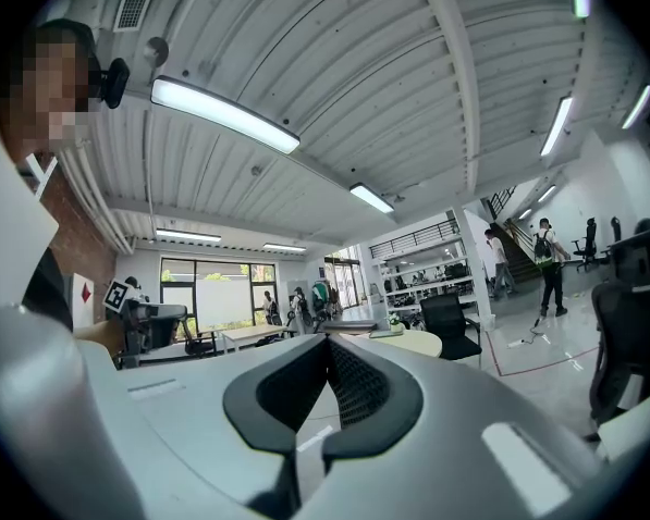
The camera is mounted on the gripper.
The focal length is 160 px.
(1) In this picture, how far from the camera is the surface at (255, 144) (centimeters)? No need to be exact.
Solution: 124
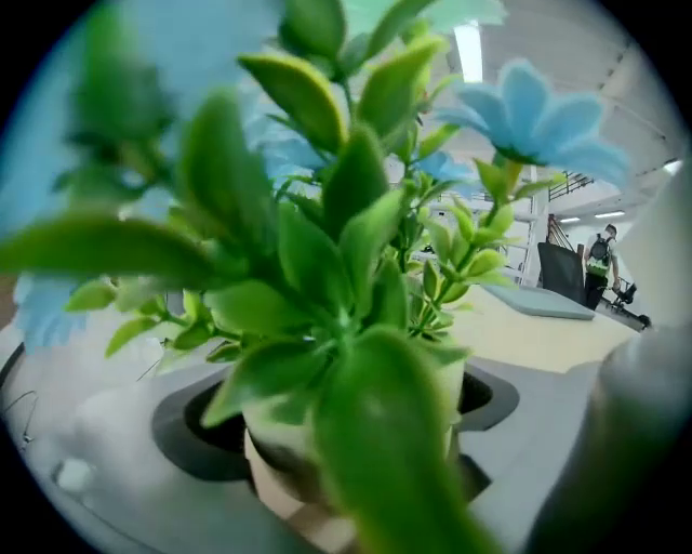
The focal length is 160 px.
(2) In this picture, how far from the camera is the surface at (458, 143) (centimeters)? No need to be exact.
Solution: 202
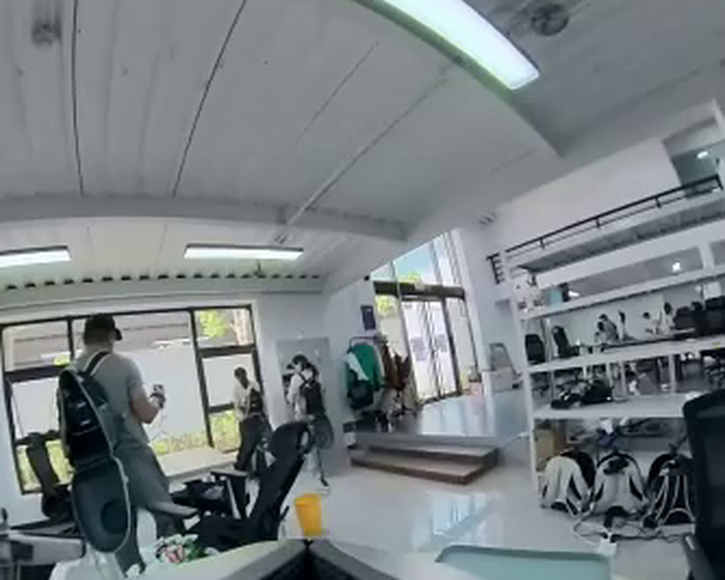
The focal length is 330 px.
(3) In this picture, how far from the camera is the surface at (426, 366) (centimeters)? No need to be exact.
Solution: 581
